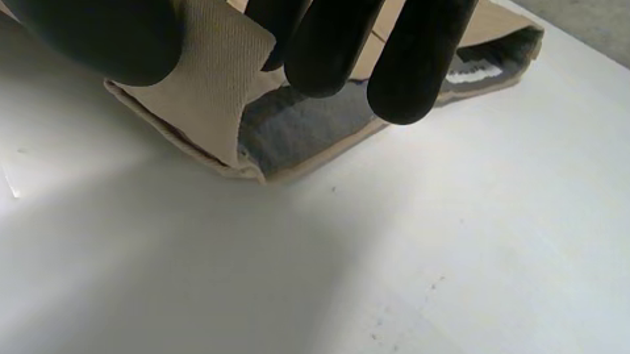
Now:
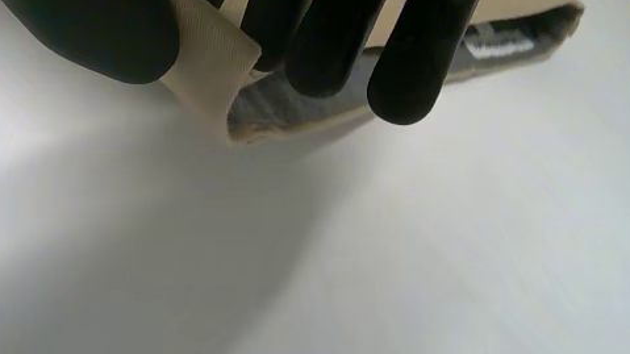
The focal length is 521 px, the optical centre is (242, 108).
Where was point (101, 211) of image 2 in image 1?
out of view
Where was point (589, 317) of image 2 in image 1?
out of view
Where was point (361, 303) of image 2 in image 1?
out of view
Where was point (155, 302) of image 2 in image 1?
out of view
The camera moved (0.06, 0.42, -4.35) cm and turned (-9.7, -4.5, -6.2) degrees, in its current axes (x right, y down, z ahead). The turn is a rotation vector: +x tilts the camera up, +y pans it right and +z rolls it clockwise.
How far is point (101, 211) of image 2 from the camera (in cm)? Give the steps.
In image 1: out of view, so can't triangulate
Estimated depth: about 16.4 cm
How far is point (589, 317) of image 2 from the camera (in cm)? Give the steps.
In image 1: out of view, so can't triangulate
Estimated depth: about 21.8 cm
